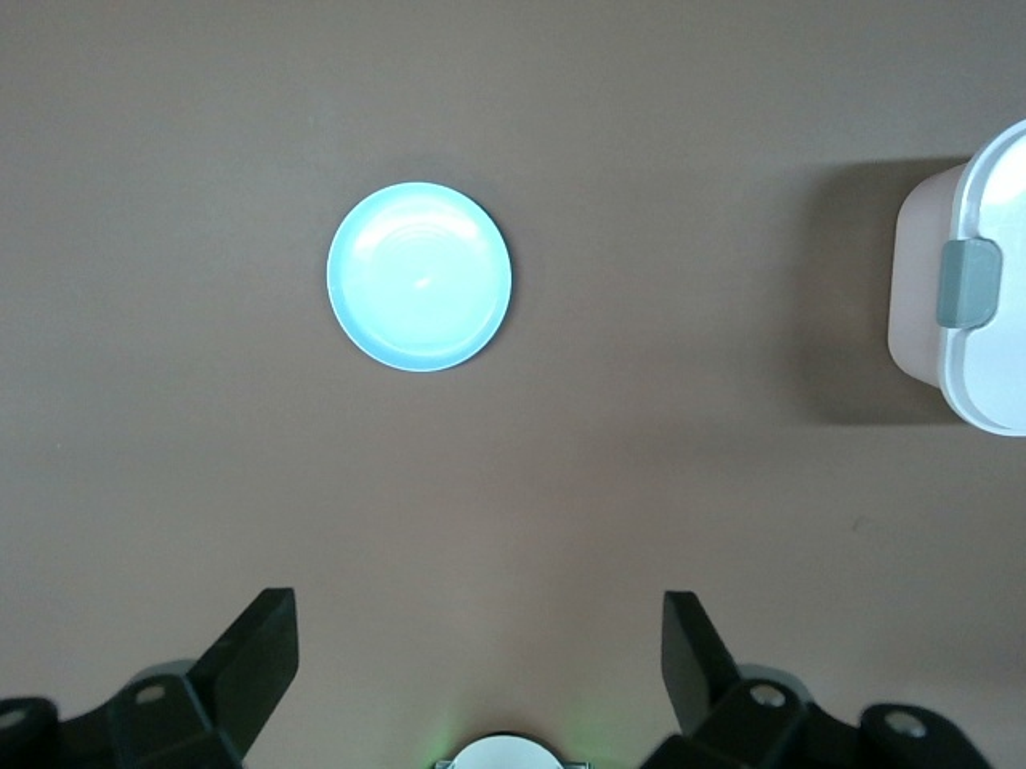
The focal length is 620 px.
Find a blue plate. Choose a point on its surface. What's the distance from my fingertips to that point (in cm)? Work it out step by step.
Where the fingertips would meet: pixel (478, 626), depth: about 16.4 cm
Blue plate: pixel (420, 276), depth: about 62.9 cm
Forward = object depth - fingertip depth = 62.9 - 16.4 = 46.5 cm
Right of the fingertips: about -8.8 cm
Down from the fingertips: about -17.9 cm
Total distance = sqrt(forward^2 + right^2 + down^2) = sqrt(46.5^2 + (-8.8)^2 + (-17.9)^2) = 50.6 cm
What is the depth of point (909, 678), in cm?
68.6
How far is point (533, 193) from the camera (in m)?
0.61
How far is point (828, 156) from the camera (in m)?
0.59
